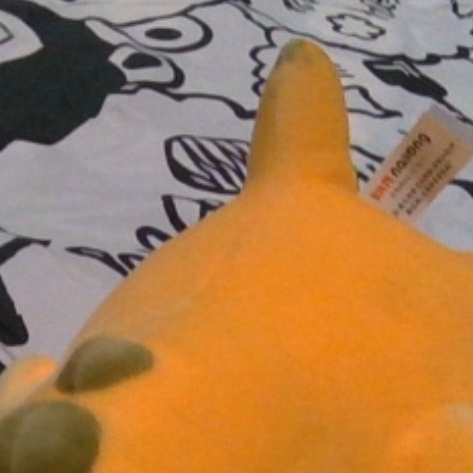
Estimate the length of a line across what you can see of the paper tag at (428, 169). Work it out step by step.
Actual size ≈ 2.0 cm
Edges: (398, 146), (446, 184)
Apparent size = √((446 − 398)² + (184 − 146)²) = 61 px
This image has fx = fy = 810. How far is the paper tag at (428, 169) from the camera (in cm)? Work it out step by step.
Distance = focal length × actual size ÷ apparent size = 810 × 2.0 ÷ 61 = 26.6 cm
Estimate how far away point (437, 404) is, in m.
0.19
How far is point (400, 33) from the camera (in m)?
0.87
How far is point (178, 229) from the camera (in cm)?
45.2
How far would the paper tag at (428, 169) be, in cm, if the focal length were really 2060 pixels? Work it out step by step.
Distance = focal length × actual size ÷ apparent size = 2060 × 2.0 ÷ 61 = 67.5 cm
